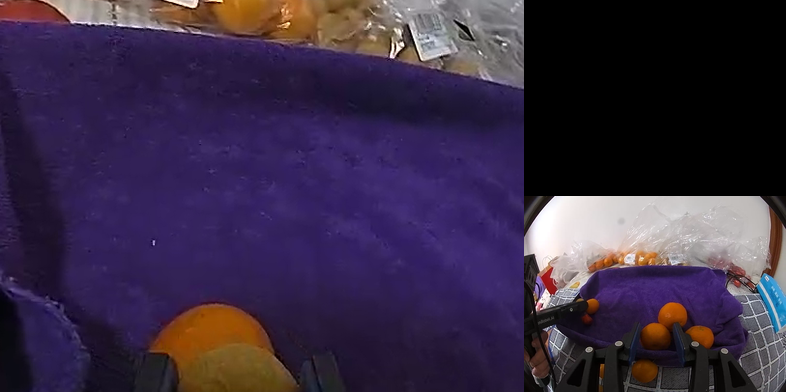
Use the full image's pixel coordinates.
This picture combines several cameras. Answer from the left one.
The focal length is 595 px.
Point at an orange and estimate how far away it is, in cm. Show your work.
Position in the image: (205, 329)
Opposite edges: (150, 347), (258, 322)
Size in pixels = √((258 - 150)² + (347 - 322)²) = 111 px
True size ≈ 2.6 cm
Distance from the camera = focal length · true size / size in pixels = 595 · 2.6 / 111 = 13.9 cm
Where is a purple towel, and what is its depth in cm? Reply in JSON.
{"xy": [296, 189], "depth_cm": 22.5}
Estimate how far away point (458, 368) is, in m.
0.187
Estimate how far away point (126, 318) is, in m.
0.163
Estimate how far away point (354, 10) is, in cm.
30.9
